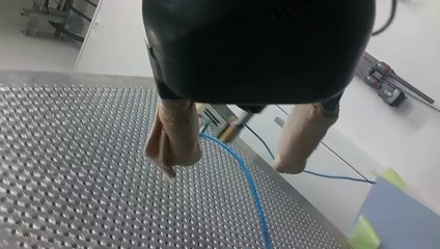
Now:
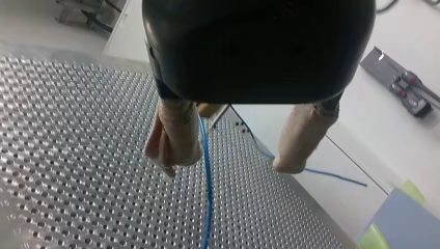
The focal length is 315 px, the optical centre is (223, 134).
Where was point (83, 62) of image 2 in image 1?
[64, 84]
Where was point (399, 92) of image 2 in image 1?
[374, 84]
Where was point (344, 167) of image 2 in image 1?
[327, 160]
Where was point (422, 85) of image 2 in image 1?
[395, 75]
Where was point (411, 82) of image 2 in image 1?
[385, 73]
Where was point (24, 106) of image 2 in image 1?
[9, 137]
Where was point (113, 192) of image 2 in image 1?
[111, 217]
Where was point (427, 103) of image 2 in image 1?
[401, 92]
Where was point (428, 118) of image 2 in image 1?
[402, 107]
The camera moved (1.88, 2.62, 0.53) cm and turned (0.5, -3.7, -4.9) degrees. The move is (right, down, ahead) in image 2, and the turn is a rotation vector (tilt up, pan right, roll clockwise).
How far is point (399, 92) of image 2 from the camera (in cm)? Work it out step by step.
In image 1: (374, 84)
Lens distortion: small
With the camera's turn undone = (374, 84) rotated by (-0.5, 3.7, 4.9) degrees = (403, 100)
Shift in y = 100 - 92 = 8 px, too small to triangulate
Depth by eye ~ 125.9 cm
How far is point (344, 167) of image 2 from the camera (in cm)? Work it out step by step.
In image 1: (327, 160)
Lens distortion: small
With the camera's turn undone = (327, 160) rotated by (-0.5, 3.7, 4.9) degrees = (347, 173)
Shift in y = 173 - 167 = 6 px, too small to triangulate
Depth by eye ~ 130.1 cm
